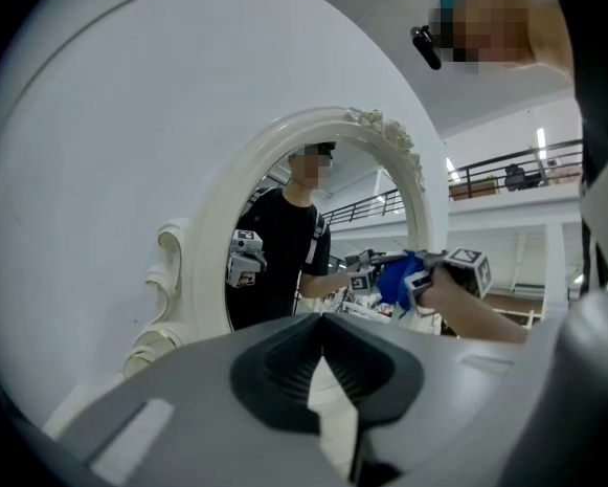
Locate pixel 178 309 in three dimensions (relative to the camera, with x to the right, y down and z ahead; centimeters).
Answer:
(-15.9, 8.4, 16.6)

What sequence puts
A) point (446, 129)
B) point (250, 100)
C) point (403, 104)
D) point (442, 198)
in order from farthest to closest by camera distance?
point (446, 129) → point (442, 198) → point (403, 104) → point (250, 100)

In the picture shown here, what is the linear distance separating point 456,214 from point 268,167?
292.4 cm

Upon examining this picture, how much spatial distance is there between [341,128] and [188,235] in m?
0.32

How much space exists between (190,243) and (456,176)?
375.6 centimetres

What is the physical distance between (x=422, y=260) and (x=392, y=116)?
0.46m

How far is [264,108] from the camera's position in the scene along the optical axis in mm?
211

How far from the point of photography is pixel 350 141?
1.014 ft

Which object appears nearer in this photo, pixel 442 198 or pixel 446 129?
pixel 442 198

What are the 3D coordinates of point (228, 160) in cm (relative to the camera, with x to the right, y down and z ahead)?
(-10.9, -11.6, 19.8)

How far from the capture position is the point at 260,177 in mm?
211

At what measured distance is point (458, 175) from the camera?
201.6 centimetres

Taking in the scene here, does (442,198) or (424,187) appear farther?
(442,198)

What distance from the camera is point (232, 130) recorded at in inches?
7.84

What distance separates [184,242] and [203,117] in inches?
7.55

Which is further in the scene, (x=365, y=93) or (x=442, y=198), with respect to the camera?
(x=442, y=198)

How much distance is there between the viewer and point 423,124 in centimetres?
50.5

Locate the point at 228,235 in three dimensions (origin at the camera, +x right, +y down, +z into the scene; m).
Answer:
(-0.096, -0.010, 0.192)

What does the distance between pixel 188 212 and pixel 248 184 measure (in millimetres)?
90

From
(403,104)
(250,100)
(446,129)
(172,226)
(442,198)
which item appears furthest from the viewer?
(446,129)

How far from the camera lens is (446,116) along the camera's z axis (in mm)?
2058

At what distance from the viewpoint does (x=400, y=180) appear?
0.38m

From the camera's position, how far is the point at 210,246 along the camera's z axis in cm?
17.9
